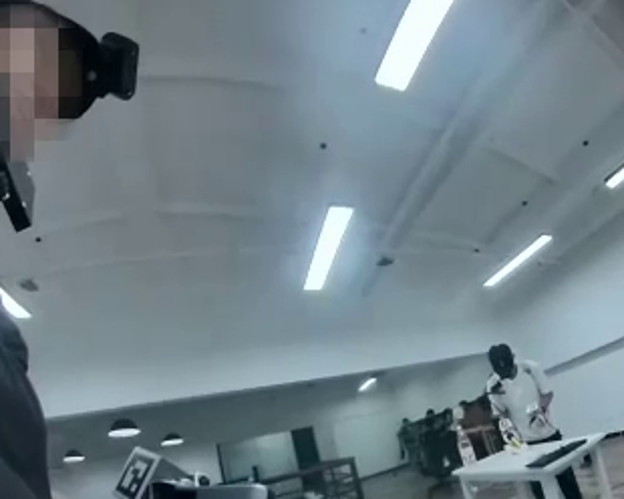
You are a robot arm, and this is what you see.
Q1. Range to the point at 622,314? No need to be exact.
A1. 305 cm.

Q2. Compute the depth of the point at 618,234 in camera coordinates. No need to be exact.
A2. 334 cm.

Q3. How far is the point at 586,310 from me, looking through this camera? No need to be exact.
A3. 367 cm.

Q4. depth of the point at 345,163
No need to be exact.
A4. 333 cm.

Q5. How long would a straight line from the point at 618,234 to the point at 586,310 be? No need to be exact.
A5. 139 cm.

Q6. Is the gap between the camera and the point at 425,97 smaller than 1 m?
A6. No.

